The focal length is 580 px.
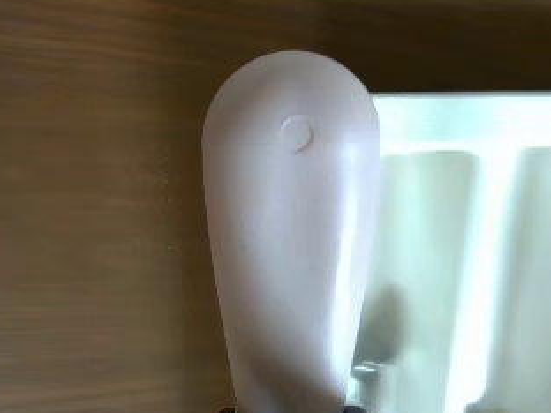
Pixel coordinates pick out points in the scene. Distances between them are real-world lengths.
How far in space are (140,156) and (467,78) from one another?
15.6 cm

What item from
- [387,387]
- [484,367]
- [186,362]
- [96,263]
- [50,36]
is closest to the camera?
[50,36]

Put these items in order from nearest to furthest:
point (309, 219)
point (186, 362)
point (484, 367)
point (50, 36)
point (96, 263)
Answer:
point (309, 219) < point (50, 36) < point (96, 263) < point (186, 362) < point (484, 367)

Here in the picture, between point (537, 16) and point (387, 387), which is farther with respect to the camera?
point (387, 387)

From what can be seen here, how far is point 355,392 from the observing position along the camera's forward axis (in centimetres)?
29.9

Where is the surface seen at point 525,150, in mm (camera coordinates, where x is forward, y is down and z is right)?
(288, -28, 127)

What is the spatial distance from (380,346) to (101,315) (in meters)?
0.140

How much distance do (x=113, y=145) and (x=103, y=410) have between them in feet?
0.413

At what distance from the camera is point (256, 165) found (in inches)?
2.87

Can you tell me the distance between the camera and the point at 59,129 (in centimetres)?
23.3

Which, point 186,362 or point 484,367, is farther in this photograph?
point 484,367

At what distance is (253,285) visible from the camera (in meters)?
0.080

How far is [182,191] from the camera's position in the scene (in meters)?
0.253

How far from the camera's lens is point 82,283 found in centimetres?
25.2

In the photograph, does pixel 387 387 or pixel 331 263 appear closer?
pixel 331 263

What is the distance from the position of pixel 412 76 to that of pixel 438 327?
11.6cm

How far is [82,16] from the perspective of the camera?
0.225 metres

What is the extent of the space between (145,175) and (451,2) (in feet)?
0.517

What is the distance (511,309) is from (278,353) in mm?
271

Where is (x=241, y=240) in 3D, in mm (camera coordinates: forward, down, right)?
(78, 5, -5)

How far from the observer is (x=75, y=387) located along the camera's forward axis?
26.3cm

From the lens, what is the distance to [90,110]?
0.235 meters

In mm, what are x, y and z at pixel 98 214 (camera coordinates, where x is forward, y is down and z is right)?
(246, 4, -75)
